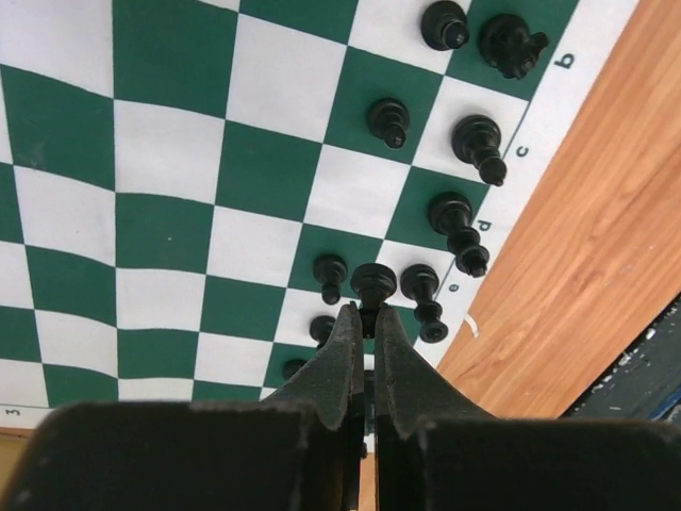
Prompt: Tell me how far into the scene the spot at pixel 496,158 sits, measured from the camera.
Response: It's 15.9 cm away.

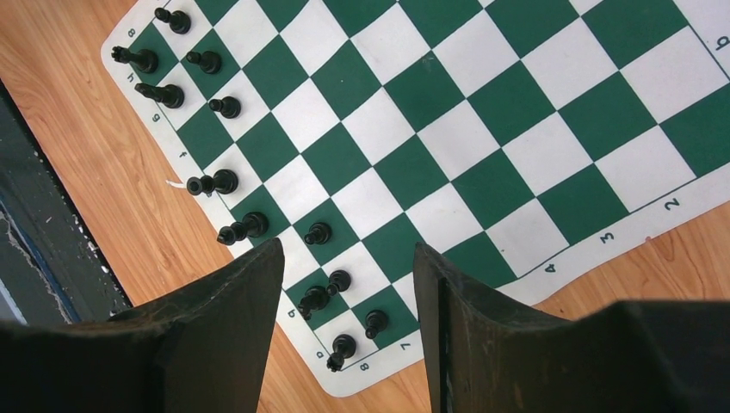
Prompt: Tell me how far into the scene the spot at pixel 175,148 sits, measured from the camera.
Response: It's 28.6 cm away.

